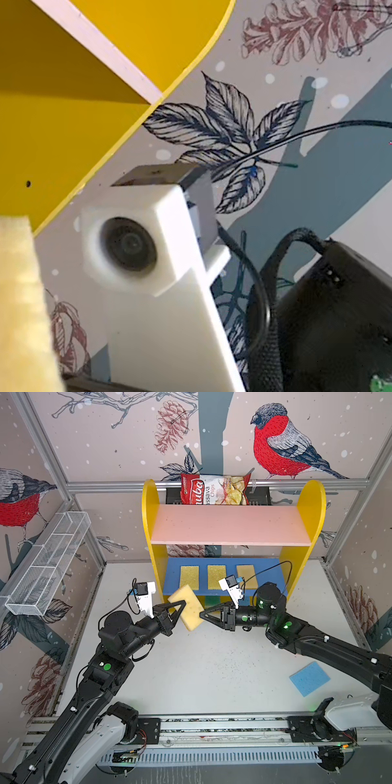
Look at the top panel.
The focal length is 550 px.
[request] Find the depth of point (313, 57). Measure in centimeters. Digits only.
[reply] 80.5
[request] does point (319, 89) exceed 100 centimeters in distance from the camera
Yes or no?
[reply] no
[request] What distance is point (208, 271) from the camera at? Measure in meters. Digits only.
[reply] 0.208
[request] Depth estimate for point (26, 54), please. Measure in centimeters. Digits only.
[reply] 51.5
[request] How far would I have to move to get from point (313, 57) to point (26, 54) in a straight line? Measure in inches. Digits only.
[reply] 16.0
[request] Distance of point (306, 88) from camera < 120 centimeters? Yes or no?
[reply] yes
